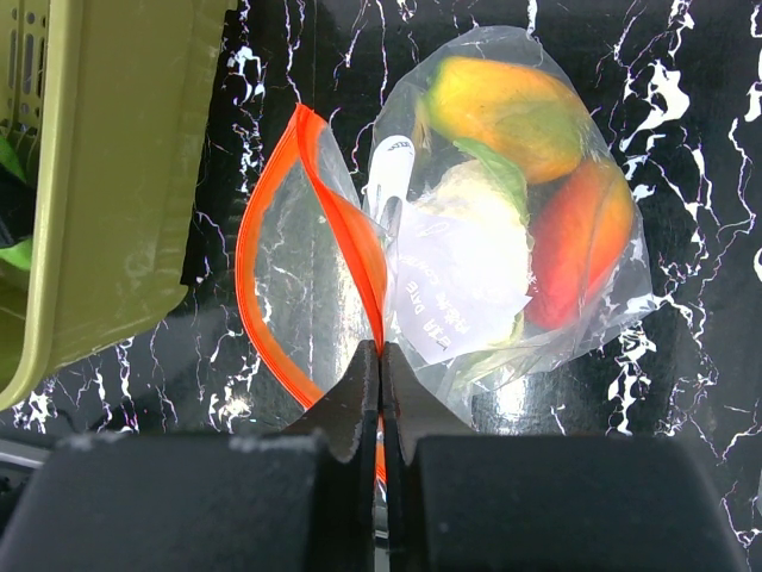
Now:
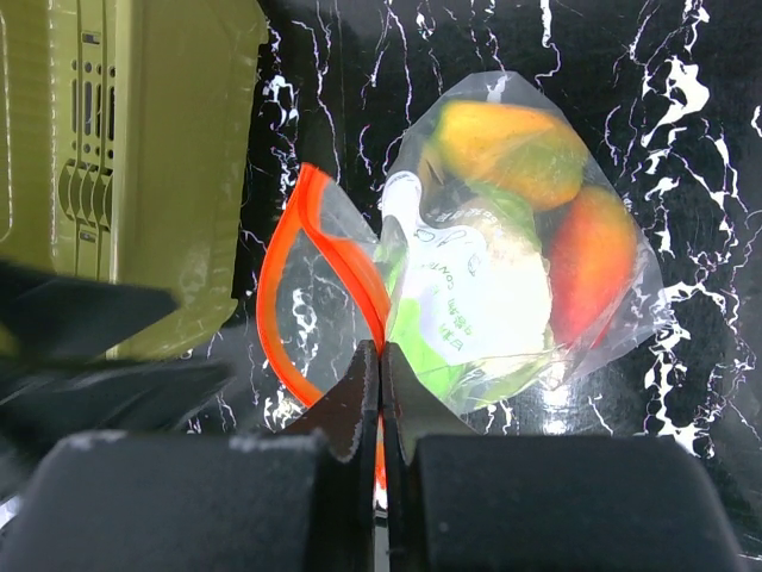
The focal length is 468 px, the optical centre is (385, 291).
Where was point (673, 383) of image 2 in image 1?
[636, 395]
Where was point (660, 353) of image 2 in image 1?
[625, 364]
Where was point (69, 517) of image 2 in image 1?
on the gripper
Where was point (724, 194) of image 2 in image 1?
[698, 206]
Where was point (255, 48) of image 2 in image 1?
[222, 13]
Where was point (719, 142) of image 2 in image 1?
[696, 152]
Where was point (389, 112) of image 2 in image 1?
[363, 96]
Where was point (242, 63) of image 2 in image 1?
[206, 26]
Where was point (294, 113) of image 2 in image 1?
[260, 89]
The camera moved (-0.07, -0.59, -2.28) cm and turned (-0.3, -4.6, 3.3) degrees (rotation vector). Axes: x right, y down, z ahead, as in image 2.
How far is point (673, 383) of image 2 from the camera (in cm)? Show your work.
In image 1: (636, 395)
Lens distortion: small
Corrected for the turn = (636, 395) rotated by (0.3, 4.6, -3.3) degrees = (692, 381)
Disparity in x = 692 - 673 = 19 px
Pixels from centre = 692 - 385 = 307 px
Depth = (focal length * move right - pixels from centre * move ahead) / disparity = (468 * (-0.07) - 307 * (-2.28)) / 19 = (-32.76 - (-699.96)) / 19 = 667.2 / 19 = 35.1 cm
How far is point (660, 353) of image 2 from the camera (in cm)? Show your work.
In image 1: (625, 364)
Lens distortion: small
Corrected for the turn = (625, 364) rotated by (0.3, 4.6, -3.3) degrees = (678, 349)
Disparity in x = 678 - 660 = 18 px
Pixels from centre = 678 - 385 = 293 px
Depth = (focal length * move right - pixels from centre * move ahead) / disparity = (468 * (-0.07) - 293 * (-2.28)) / 18 = (-32.76 - (-668.04)) / 18 = 635.28 / 18 = 35.3 cm
